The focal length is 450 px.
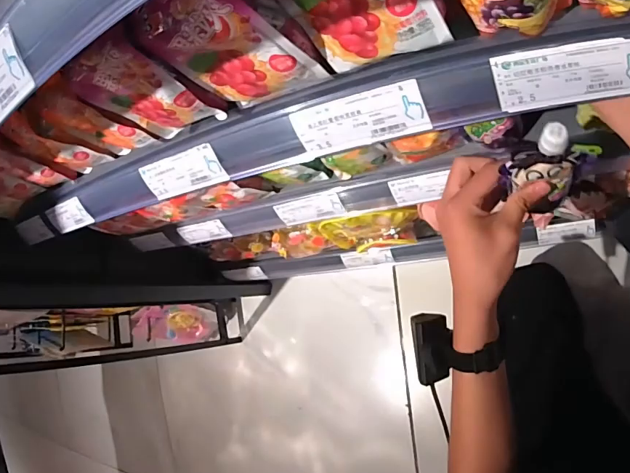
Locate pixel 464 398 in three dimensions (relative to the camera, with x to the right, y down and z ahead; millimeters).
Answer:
(135, 154, 384)

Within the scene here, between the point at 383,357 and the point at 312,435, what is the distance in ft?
0.946

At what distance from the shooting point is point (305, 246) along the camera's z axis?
2.699ft

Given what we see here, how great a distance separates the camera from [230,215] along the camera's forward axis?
639 mm

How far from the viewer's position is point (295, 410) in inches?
41.74

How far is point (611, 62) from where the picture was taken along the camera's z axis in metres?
0.215

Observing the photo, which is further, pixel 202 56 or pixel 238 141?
pixel 238 141

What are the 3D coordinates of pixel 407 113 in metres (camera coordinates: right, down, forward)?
(0.061, -0.083, 0.289)

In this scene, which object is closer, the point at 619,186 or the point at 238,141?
the point at 238,141

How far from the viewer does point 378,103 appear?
29.1 centimetres

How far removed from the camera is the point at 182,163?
0.382 meters

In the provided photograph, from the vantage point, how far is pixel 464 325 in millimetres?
377

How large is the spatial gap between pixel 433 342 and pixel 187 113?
297 millimetres

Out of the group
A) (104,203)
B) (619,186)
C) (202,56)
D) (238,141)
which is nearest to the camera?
(202,56)

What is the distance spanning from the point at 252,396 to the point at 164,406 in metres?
0.363

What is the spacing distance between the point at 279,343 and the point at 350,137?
86.1 cm

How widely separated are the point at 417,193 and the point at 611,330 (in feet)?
1.643

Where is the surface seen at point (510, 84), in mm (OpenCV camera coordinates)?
(120, -97, 251)

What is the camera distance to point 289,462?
104.9cm

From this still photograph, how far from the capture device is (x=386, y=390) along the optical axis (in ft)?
3.063

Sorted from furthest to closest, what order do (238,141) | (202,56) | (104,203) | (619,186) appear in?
(619,186)
(104,203)
(238,141)
(202,56)

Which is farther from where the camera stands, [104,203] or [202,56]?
[104,203]

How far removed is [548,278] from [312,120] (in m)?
0.503
